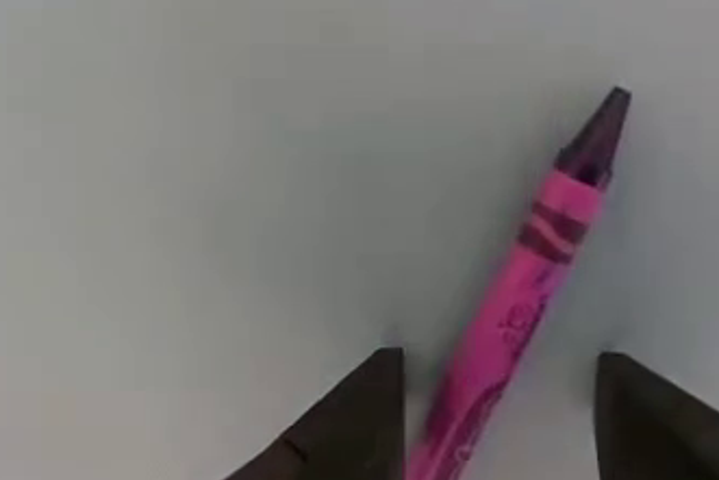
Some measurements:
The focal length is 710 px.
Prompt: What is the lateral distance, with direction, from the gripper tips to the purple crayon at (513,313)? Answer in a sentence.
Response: The left/right gap between the gripper fingers and the purple crayon at (513,313) measures 0.1 centimetres to the right.

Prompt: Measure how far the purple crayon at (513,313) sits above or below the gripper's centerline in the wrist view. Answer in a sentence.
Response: In the eye-in-hand camera, the up/down gap between the gripper's aim and the purple crayon at (513,313) is 1.4 centimetres up.

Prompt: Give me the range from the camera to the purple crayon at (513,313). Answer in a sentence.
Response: From the viewpoint of this photo, the purple crayon at (513,313) is 10.1 centimetres away.

